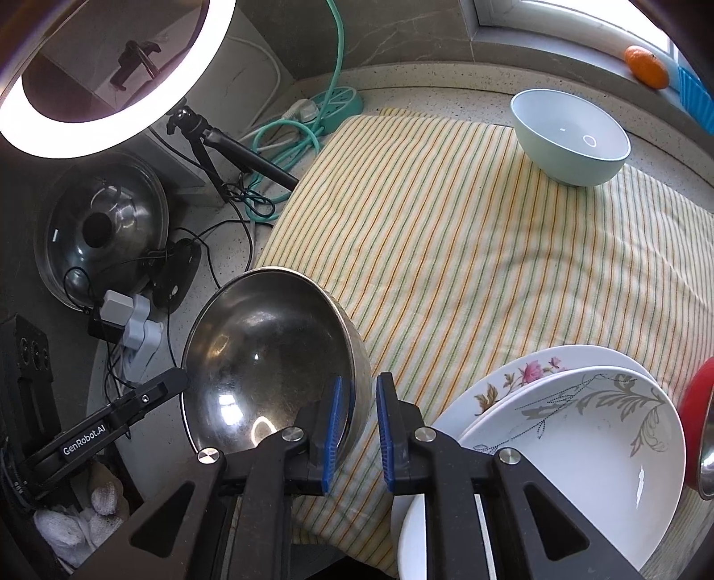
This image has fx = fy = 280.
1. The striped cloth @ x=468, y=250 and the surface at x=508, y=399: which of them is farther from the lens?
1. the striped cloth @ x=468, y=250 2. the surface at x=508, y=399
1
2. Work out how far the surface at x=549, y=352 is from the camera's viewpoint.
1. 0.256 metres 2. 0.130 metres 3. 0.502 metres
2
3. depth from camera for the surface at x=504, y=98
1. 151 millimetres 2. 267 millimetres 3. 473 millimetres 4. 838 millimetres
2
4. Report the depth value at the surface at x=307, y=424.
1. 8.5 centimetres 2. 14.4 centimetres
1
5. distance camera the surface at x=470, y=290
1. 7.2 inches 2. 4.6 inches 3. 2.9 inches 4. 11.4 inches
1
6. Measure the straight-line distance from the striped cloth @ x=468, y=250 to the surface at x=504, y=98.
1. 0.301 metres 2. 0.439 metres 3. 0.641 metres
1
